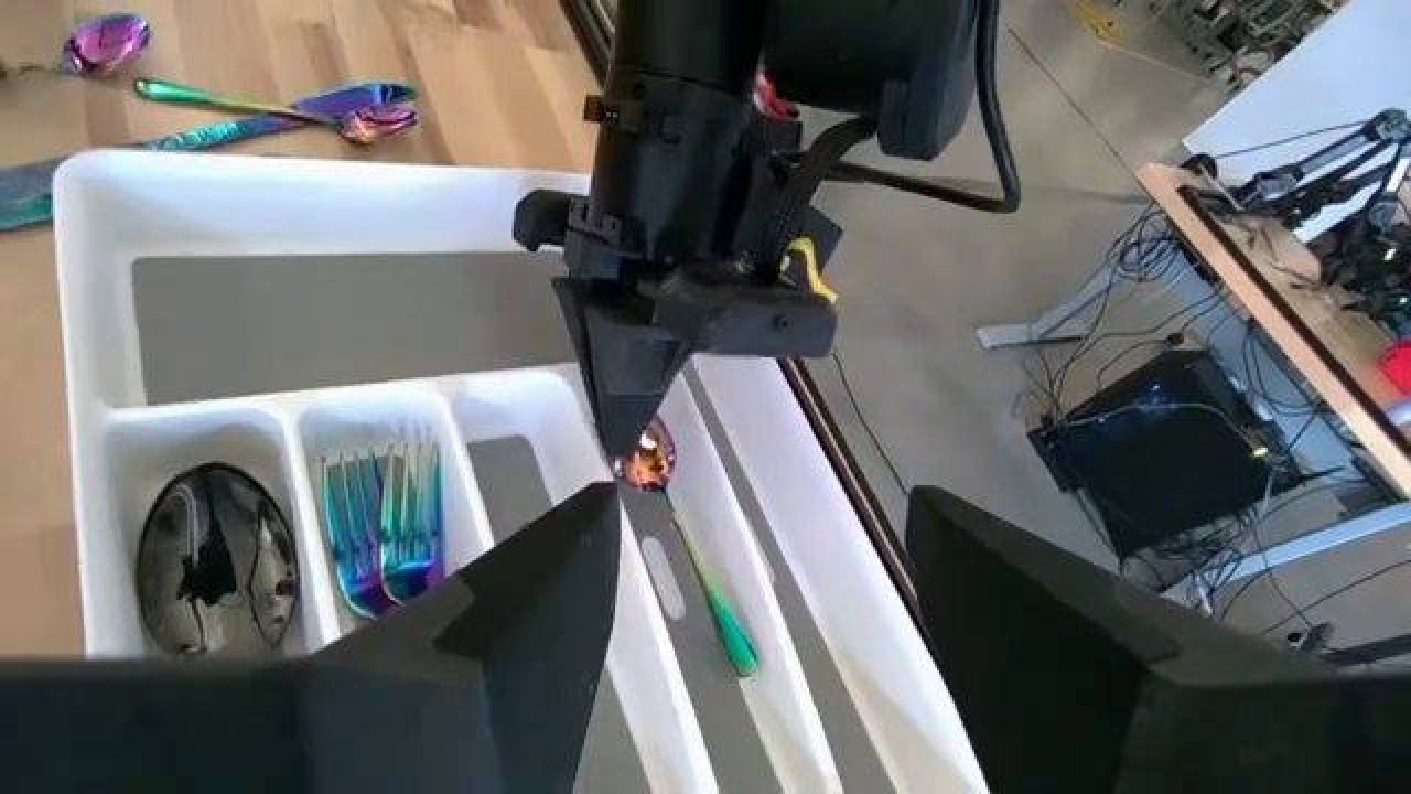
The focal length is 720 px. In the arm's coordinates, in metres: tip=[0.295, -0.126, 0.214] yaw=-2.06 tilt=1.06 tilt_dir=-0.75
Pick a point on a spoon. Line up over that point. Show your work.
Spoon: at (375, 122)
Where the gripper would land: (481, 766)
Gap right in the image ≈ -0.127 m
Gap up in the image ≈ 0.337 m
Image right, in the arm's axes = (cos(yaw), sin(yaw)) = (cos(-2.06), sin(-2.06)) = (-0.470, -0.883)
Image up, in the arm's axes = (-sin(yaw), cos(yaw)) = (0.883, -0.470)
Move = gap right × image right + gap up × image up = -0.127 × (-0.470, -0.883) + 0.337 × (0.883, -0.470) = (0.357, -0.046) m
Goal = tip + move = (0.295, -0.126) + (0.357, -0.046) = (0.652, -0.172) m
Length of the move = √(0.357² + (-0.046)²) = 0.360 m
Lined up before the move (within 0.02 m)? 0.360 ≥ 0.02, so no
